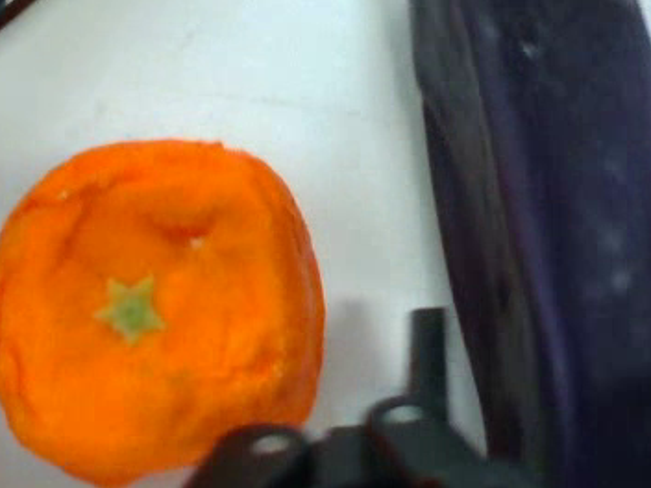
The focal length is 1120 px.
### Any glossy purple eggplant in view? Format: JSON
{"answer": true}

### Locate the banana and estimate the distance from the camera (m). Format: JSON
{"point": null, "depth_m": null}

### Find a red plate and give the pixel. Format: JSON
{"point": null}

